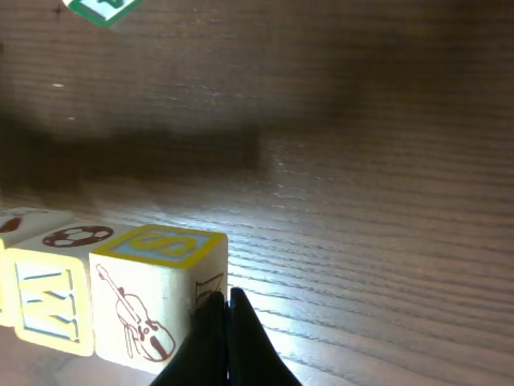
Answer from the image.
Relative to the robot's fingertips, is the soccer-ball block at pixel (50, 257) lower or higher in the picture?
higher

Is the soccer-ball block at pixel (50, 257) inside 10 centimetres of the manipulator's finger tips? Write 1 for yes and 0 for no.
1

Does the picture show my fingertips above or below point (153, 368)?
above

